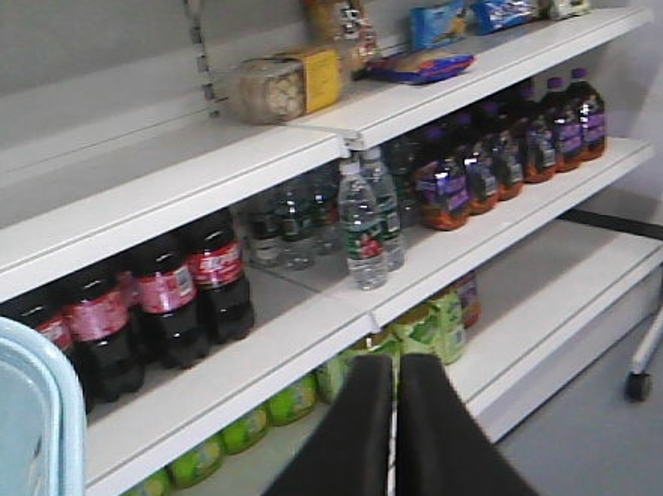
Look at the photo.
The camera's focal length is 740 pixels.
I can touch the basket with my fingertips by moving 0.168 m left, 0.125 m down and 0.173 m forward.
